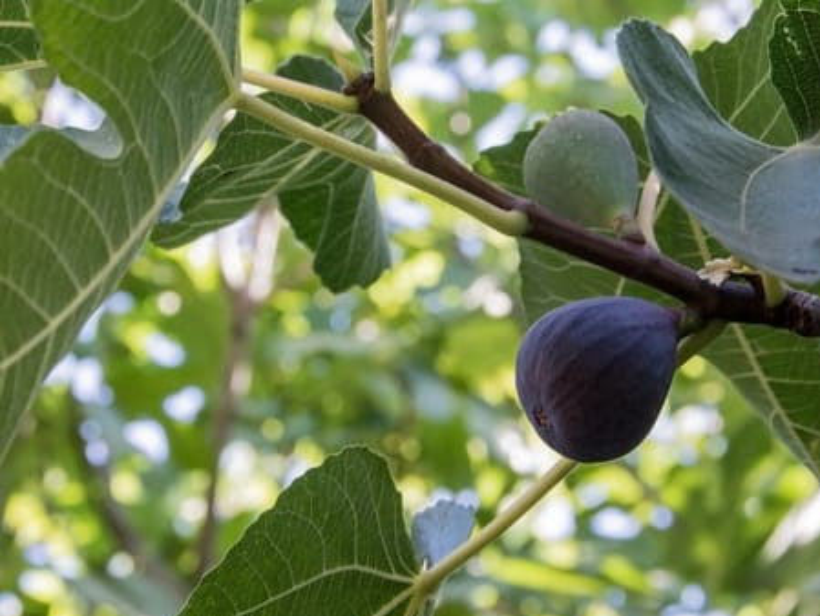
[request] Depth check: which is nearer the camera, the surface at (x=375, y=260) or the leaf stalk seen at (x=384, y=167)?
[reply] It looks like the leaf stalk seen at (x=384, y=167) is nearer.
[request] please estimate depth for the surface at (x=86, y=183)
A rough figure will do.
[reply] I'd estimate 518 millimetres.
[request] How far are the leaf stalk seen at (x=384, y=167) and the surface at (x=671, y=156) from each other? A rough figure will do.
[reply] About 83 millimetres apart.
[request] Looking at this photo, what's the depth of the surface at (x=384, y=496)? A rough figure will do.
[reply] Looks like 674 millimetres.
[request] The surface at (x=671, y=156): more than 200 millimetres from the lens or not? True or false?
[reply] true
